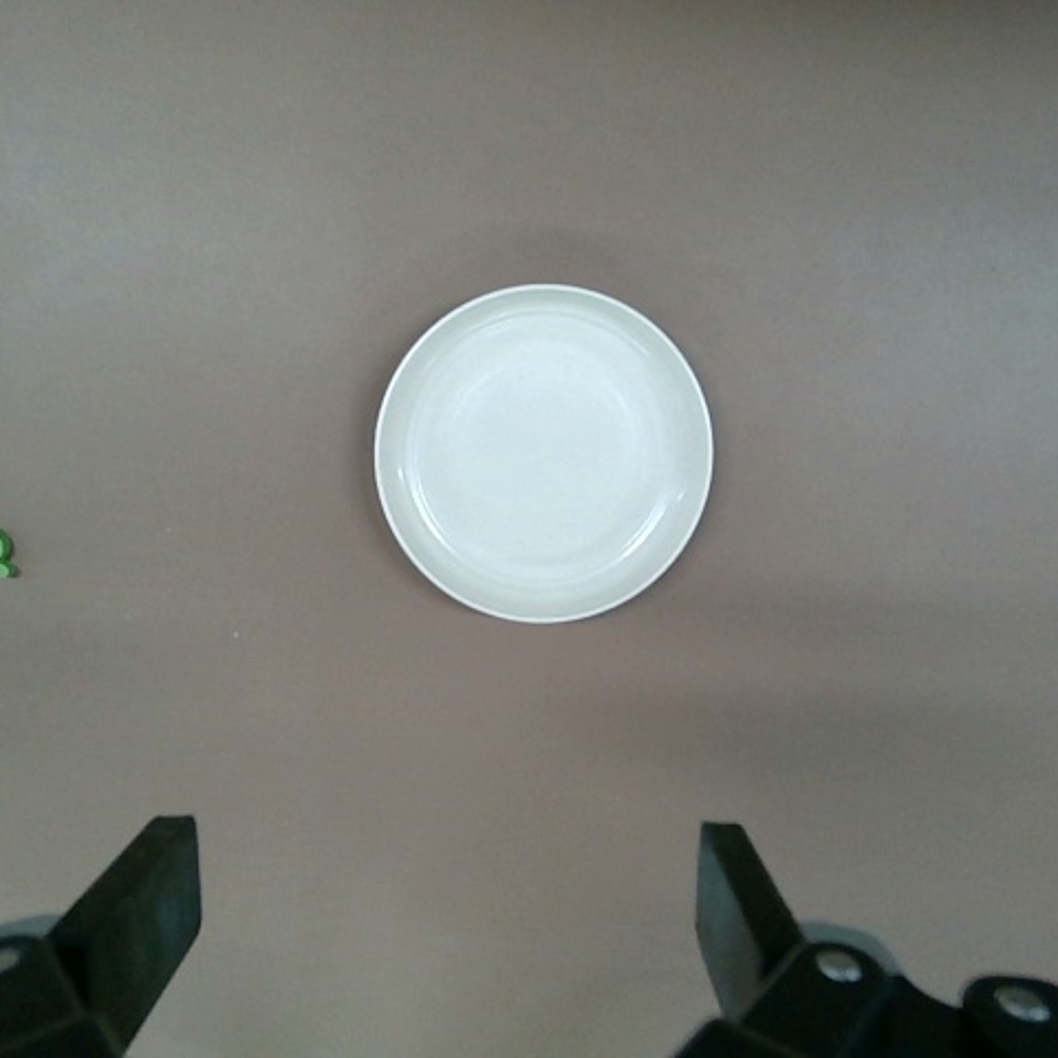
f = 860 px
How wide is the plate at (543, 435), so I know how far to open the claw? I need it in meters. approx. 0.199 m
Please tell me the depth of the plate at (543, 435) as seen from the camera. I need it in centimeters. approx. 51.6 cm
